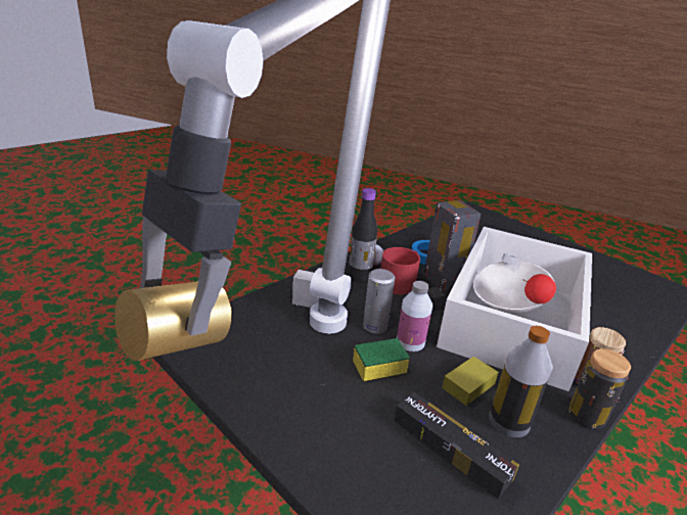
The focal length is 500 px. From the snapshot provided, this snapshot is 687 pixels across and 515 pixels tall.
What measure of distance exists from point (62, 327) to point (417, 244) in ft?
5.949

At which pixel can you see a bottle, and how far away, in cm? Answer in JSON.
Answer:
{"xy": [363, 239], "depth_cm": 116.4}

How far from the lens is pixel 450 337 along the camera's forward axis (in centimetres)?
100.8

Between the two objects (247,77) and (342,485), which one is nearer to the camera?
(247,77)

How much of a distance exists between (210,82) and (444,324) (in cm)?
69.7

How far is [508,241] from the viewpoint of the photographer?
4.113 feet

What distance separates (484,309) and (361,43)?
1.750 feet

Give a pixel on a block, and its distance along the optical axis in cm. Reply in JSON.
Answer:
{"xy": [469, 380], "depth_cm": 90.9}

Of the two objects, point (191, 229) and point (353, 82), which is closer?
point (191, 229)

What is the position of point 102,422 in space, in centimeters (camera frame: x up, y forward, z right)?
(-61.6, 187.0, -89.7)

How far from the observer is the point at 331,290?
0.995 m

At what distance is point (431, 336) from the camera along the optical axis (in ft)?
3.483

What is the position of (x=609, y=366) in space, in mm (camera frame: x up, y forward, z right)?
(-178, 812, 435)

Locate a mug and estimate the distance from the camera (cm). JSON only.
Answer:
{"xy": [165, 320], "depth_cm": 51.0}

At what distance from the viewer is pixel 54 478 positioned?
1.658 m

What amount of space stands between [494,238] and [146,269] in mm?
925

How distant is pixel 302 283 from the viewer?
1.094 metres

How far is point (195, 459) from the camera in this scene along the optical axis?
1762 millimetres

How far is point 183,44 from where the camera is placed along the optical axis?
0.452 meters

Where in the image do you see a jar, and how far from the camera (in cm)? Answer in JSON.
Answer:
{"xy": [599, 388], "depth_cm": 82.4}
